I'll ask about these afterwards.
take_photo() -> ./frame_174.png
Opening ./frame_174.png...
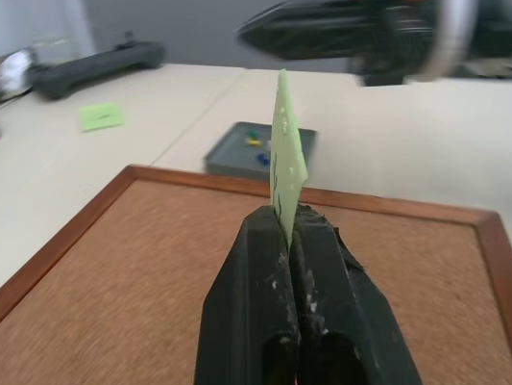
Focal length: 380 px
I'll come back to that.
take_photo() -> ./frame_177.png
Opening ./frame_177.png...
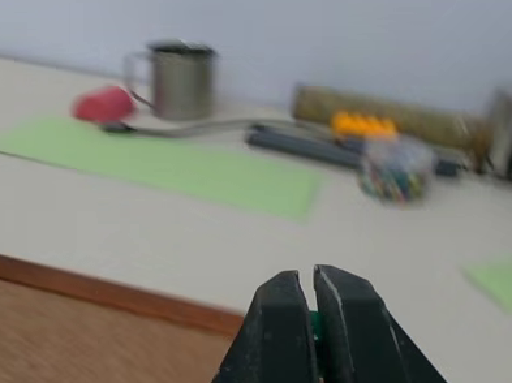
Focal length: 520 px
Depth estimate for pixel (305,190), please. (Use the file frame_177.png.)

The range from the camera to pixel (305,190) is 444 mm.

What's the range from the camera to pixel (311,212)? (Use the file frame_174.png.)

The depth at pixel (311,212) is 84 mm.

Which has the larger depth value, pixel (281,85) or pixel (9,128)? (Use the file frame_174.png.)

Comparing pixel (9,128) and pixel (281,85), the more distant object is pixel (9,128).

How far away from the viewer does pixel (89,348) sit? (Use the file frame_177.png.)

Judging by eye, pixel (89,348) is 233 mm from the camera.

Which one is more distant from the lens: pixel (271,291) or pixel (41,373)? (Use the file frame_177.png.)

Of pixel (271,291) and pixel (41,373), the more remote from the camera is pixel (41,373).

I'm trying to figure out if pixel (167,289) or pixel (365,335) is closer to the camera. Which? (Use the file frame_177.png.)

Comparing how far pixel (167,289) and pixel (365,335) are from the camera, the nearer is pixel (365,335).

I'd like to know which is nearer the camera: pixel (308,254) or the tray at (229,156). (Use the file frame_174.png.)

Between pixel (308,254) and the tray at (229,156), the one more in the foreground is pixel (308,254).

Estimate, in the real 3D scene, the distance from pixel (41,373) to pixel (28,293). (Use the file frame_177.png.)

The distance from pixel (41,373) to pixel (28,293) is 58 mm.

